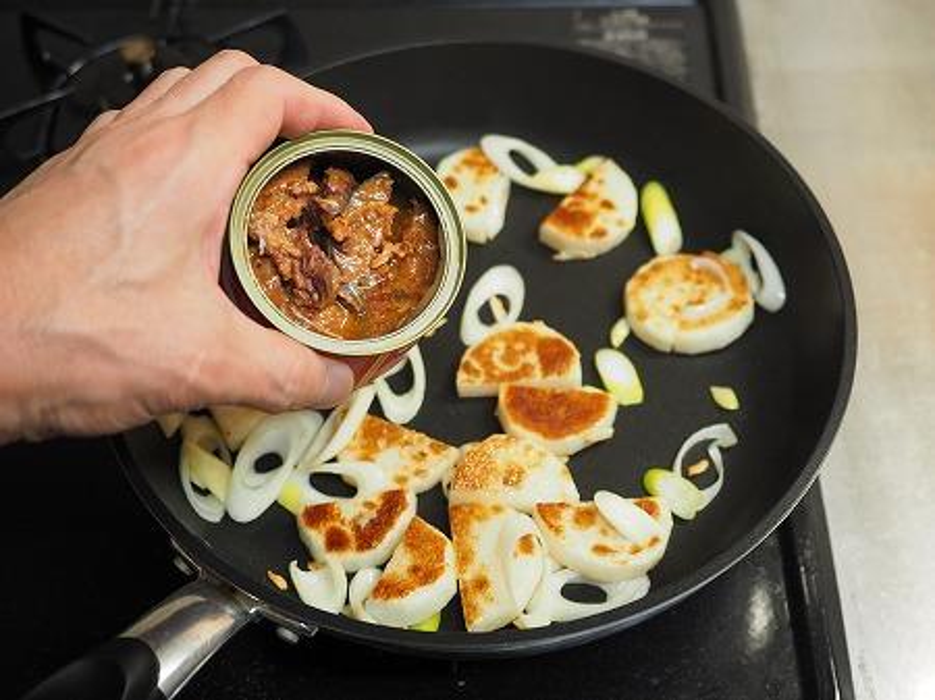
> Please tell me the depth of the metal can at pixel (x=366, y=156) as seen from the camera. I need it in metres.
0.57 metres
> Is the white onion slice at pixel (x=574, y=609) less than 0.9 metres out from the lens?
Yes
